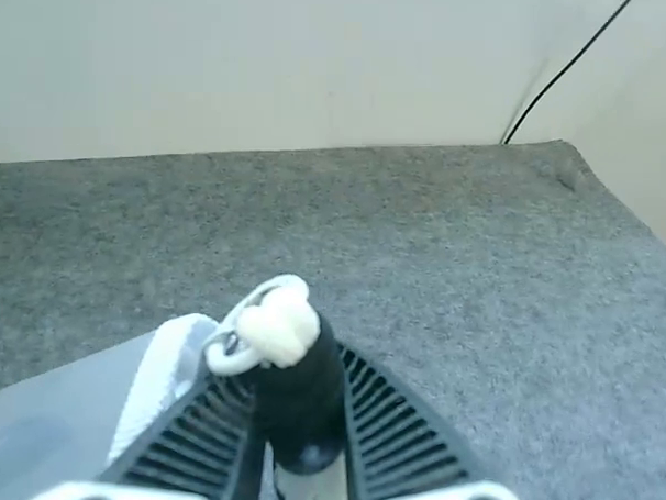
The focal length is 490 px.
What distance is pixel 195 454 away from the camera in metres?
0.09

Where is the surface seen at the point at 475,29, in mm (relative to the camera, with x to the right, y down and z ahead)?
(138, -215, 482)

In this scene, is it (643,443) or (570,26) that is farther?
(570,26)

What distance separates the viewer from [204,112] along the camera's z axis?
44.9 centimetres

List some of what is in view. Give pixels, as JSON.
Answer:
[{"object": "black cable", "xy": [568, 64]}, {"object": "white cord knot", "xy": [269, 322]}]

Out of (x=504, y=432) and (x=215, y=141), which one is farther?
(x=215, y=141)

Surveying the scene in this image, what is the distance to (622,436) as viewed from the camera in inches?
12.84

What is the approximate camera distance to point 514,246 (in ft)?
1.51

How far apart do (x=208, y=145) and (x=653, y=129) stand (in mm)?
576

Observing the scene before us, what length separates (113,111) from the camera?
0.42 meters

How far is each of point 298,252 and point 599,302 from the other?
0.26 meters

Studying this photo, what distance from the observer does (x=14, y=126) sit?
0.41m

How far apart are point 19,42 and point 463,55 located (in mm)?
387

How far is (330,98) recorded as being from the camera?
483mm

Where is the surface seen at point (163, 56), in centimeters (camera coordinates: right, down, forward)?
(-13.7, -15.6, 40.4)

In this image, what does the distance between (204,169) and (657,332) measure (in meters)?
0.41

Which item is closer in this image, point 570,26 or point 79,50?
point 79,50

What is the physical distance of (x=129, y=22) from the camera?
38.0cm
